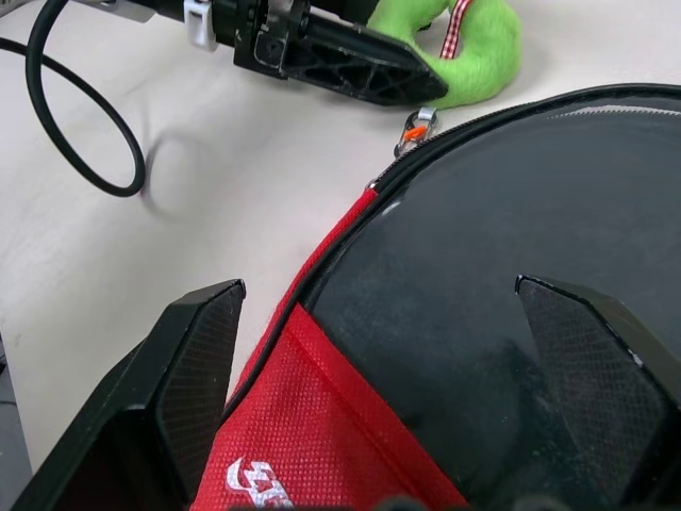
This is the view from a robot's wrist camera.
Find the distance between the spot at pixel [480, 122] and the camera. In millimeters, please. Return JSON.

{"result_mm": 169}

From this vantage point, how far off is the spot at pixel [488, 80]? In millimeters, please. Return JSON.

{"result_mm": 196}

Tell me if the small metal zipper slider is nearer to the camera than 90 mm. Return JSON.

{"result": false}

